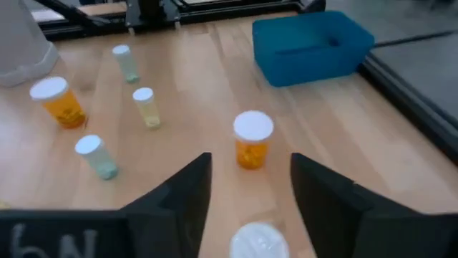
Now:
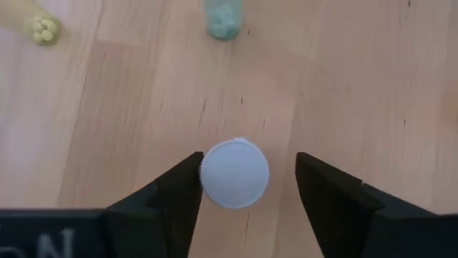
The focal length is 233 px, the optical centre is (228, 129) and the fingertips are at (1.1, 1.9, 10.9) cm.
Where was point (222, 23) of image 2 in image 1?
[105, 171]
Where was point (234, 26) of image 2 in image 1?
[112, 170]
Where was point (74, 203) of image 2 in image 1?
out of view
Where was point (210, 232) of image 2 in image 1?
out of view
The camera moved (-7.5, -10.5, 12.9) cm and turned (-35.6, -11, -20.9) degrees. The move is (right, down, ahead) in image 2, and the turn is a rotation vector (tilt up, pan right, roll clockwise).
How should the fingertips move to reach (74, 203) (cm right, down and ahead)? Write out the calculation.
Same point in image 1: out of view, so can't triangulate
Depth by eye ≈ 14.3 cm
Right of the camera ≈ -9.6 cm
Down from the camera ≈ 4.7 cm
Offset = (right, down, depth) − fingertips = (-9.6, 4.7, 14.3) − (1.1, 1.9, 10.9) = (-10.7, 2.8, 3.4) cm
Between the fingers? no
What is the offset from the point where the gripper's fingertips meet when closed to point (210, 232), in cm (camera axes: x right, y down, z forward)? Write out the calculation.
Same point in image 1: out of view, so can't triangulate
Depth by eye ≈ 14.0 cm
Right of the camera = (x − centre x) × depth / focal length = (210 − 228) × 14.0 / 233 = -1.1 cm
Down from the camera = (y − centre y) × depth / focal length = (232 − 129) × 14.0 / 233 = 6.2 cm
Offset = (right, down, depth) − fingertips = (-1.1, 6.2, 14.0) − (1.1, 1.9, 10.9) = (-2.2, 4.3, 3.1) cm
Between the fingers? no
